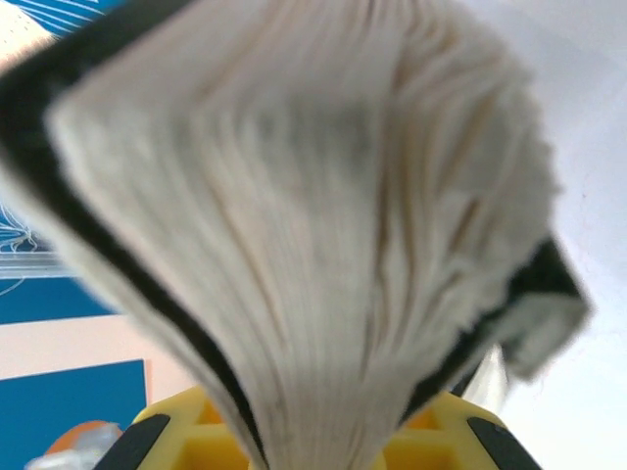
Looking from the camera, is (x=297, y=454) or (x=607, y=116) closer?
(x=297, y=454)

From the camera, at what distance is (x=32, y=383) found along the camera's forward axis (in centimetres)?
73.0

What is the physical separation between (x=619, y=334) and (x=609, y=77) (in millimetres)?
151

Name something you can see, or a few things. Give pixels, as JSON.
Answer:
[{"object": "book", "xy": [295, 216]}]

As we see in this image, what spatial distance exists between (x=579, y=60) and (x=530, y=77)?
0.031 metres

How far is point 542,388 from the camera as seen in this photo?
9.88 inches

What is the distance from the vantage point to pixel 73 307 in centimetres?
82.7

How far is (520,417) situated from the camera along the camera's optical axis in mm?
262

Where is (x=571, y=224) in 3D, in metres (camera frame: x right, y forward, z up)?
(0.166, 0.241, 0.006)

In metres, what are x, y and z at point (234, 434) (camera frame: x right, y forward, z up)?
(-0.012, 0.058, -0.031)

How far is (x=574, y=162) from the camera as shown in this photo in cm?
24.2

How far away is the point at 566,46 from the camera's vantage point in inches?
9.73

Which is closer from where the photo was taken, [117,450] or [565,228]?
[117,450]

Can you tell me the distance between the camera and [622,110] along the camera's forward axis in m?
0.221

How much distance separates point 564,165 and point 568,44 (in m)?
0.079

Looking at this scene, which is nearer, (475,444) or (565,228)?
(475,444)

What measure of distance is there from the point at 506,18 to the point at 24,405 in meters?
0.934

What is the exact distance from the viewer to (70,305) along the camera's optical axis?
32.49 inches
